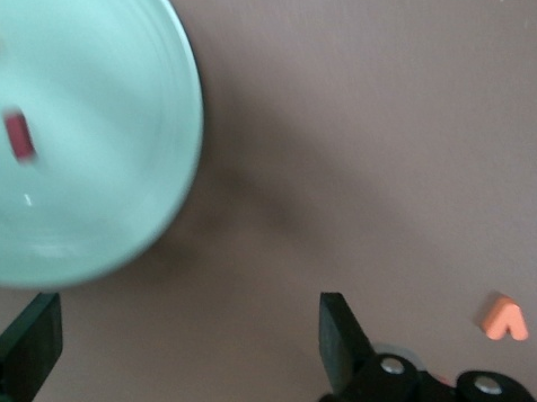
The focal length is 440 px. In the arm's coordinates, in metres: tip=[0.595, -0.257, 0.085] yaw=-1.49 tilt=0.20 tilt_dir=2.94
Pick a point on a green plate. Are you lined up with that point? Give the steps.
Green plate: at (104, 9)
Going straight down, the gripper lands at: (209, 202)
Gap right in the picture ~ -0.049 m
Gap up in the picture ~ 0.107 m
Picture right, in the arm's axes = (cos(yaw), sin(yaw)) = (cos(-1.49), sin(-1.49)) = (0.081, -0.997)
Picture up, in the arm's axes = (-sin(yaw), cos(yaw)) = (0.997, 0.081)
Move = gap right * picture right + gap up * picture up = -0.049 * (0.081, -0.997) + 0.107 * (0.997, 0.081) = (0.103, 0.058) m
New position = tip + move = (0.595, -0.257) + (0.103, 0.058) = (0.698, -0.199) m
Distance to move = sqrt(0.103**2 + 0.058**2) = 0.118 m
Lined up (within 0.02 m)? 0.118 >= 0.02, so no
